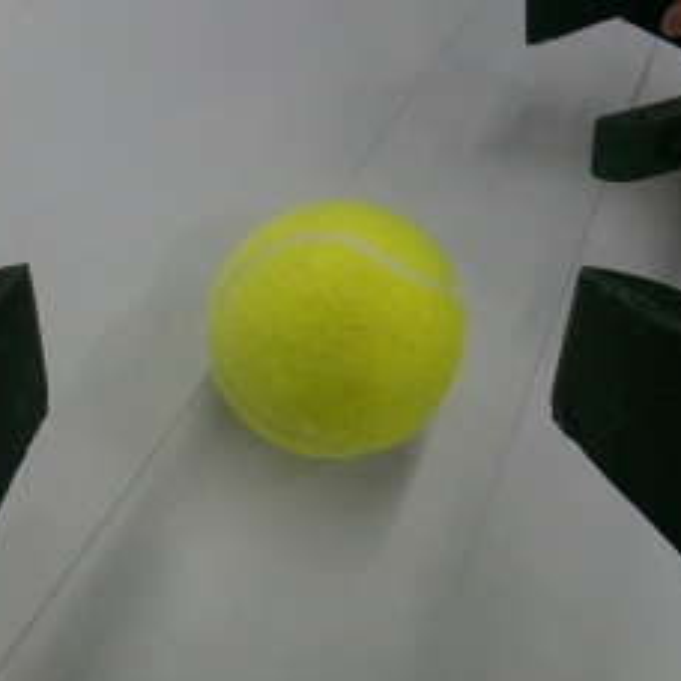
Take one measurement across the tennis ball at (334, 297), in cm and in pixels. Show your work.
Physical size ≈ 6.2 cm
Opposite edges: (334, 201), (334, 455)
Apparent size = 455 - 201 = 254 px
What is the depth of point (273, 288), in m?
0.147
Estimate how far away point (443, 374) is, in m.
0.154
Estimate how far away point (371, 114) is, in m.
0.275
